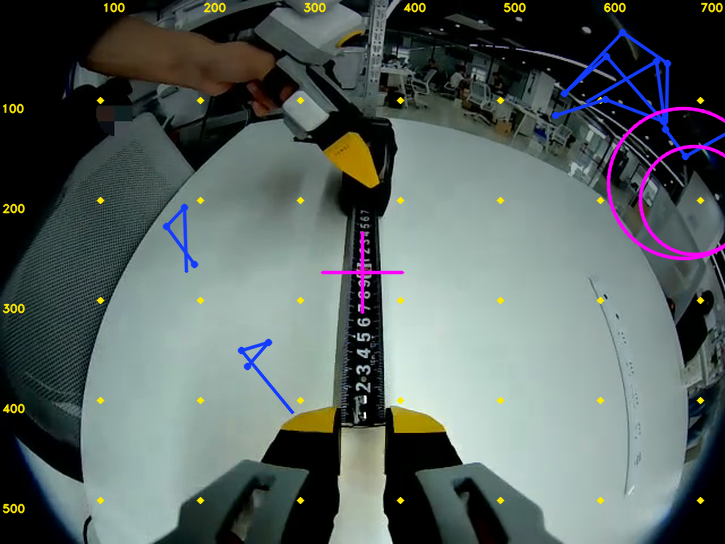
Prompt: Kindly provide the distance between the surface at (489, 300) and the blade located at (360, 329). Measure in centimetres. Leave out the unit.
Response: 10.2

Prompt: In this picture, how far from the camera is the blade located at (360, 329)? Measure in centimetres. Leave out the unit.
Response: 13.9

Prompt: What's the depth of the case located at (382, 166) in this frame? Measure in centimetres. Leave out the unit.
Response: 19.6

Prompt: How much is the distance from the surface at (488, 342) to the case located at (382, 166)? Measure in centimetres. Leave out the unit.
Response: 17.1

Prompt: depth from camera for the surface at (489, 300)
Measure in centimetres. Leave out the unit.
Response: 16.5

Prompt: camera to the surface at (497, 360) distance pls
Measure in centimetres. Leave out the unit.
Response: 14.1

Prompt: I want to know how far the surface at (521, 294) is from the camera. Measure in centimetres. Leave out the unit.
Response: 17.1

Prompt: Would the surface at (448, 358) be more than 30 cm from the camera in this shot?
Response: No

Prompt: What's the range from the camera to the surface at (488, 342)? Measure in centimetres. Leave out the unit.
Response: 14.7

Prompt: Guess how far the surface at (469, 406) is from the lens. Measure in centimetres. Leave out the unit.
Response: 12.5

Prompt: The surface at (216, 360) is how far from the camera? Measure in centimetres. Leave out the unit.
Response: 13.0

